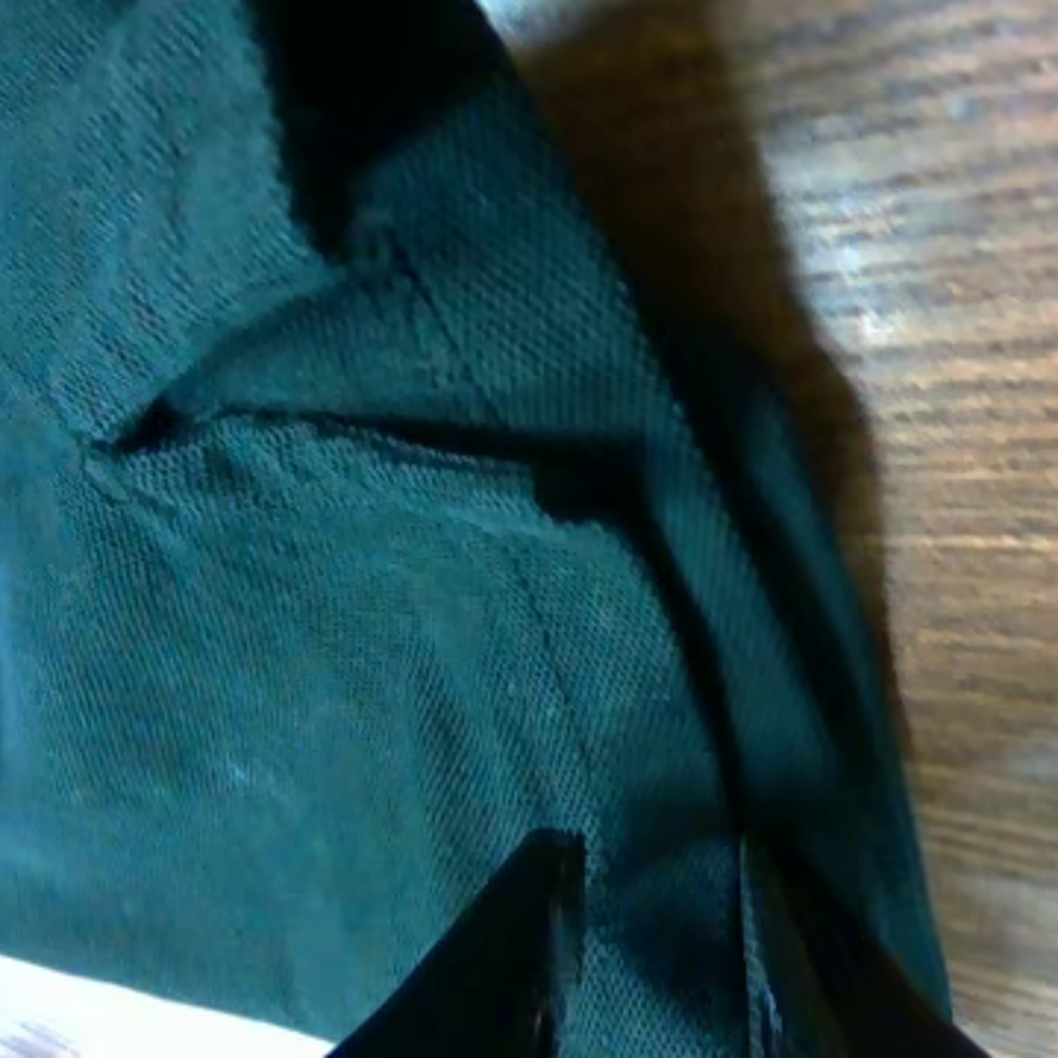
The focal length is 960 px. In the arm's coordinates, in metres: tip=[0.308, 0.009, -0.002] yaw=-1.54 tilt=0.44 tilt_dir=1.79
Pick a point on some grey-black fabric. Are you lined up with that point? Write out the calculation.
Grey-black fabric: pixel (289, 574)
Going straight down, the gripper lands at: (669, 859)
Error right in the picture: about -0.050 m
Error up in the picture: about 0.018 m
Picture right, in the arm's axes = (cos(yaw), sin(yaw)) = (cos(-1.54), sin(-1.54)) = (0.031, -1.000)
Picture up, in the arm's axes = (-sin(yaw), cos(yaw)) = (1.000, 0.031)
Move = error right * picture right + error up * picture up = -0.050 * (0.031, -1.000) + 0.018 * (1.000, 0.031) = (0.016, 0.051) m
Target = tip + move = (0.308, 0.009) + (0.016, 0.051) = (0.324, 0.060) m
Distance to move = sqrt(0.016^2 + 0.051^2) = 0.053 m
Lined up (within 0.02 m)? 0.053 >= 0.02, so no
